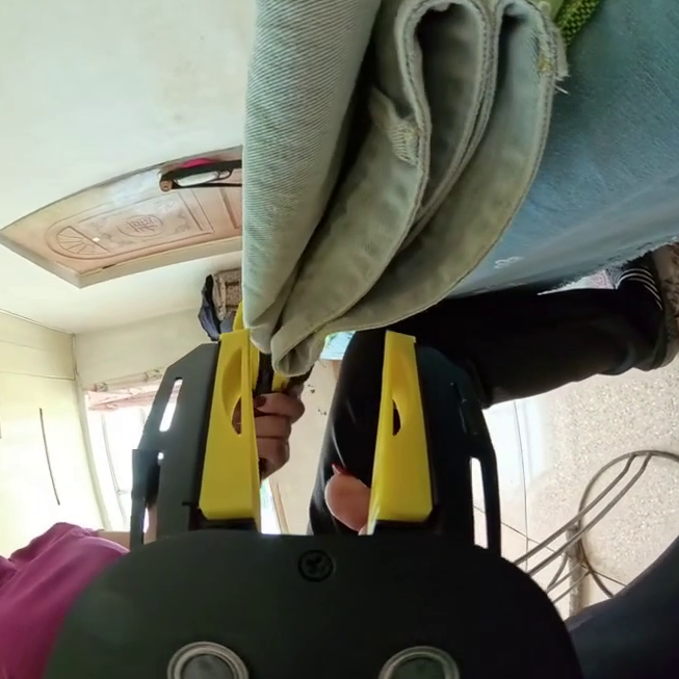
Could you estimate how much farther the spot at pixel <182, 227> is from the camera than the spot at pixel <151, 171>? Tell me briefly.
About 0.66 metres further away.
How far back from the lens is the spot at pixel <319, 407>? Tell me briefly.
About 3.41 metres.
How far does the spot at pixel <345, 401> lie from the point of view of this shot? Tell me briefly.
0.33 metres or so.
